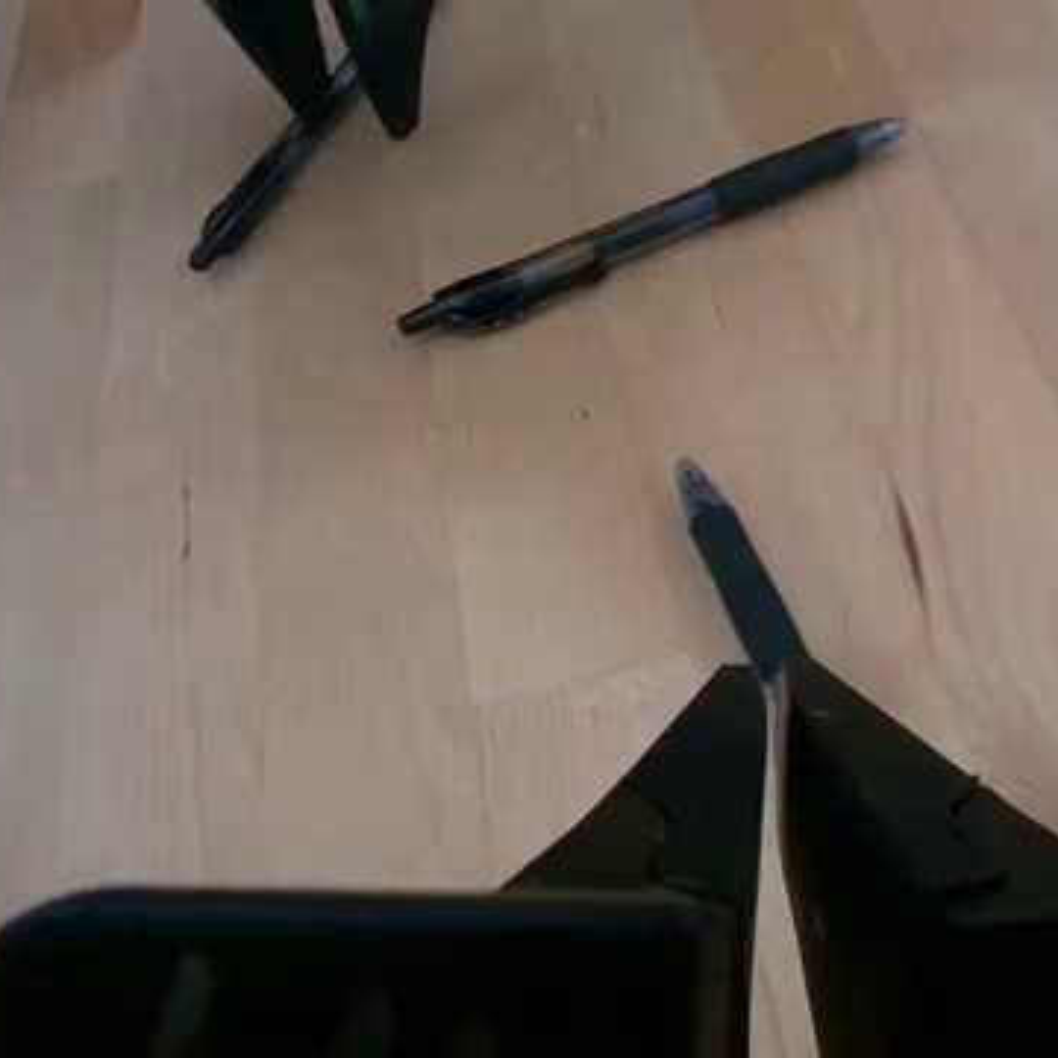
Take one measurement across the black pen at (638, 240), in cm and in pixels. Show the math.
Actual size ≈ 14.0 cm
Edges: (407, 334), (899, 134)
Apparent size = √((899 - 407)² + (334 - 134)²) = 531 px
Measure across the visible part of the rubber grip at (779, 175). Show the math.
Actual size ≈ 3.9 cm
Edges: (721, 199), (857, 145)
Apparent size = √((857 - 721)² + (199 - 145)²) = 146 px
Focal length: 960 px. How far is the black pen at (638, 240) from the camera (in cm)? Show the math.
Depth = focal length × actual size / apparent size = 960 × 14.0 / 531 = 25.3 cm
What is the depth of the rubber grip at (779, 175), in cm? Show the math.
Depth = focal length × actual size / apparent size = 960 × 3.9 / 146 = 25.6 cm
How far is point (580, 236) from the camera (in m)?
0.249
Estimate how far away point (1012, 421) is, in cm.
21.1
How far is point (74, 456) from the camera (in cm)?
24.9
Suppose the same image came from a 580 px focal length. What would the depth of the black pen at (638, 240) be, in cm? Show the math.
Depth = focal length × actual size / apparent size = 580 × 14.0 / 531 = 15.3 cm
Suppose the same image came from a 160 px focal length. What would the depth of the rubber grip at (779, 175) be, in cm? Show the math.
Depth = focal length × actual size / apparent size = 160 × 3.9 / 146 = 4.3 cm
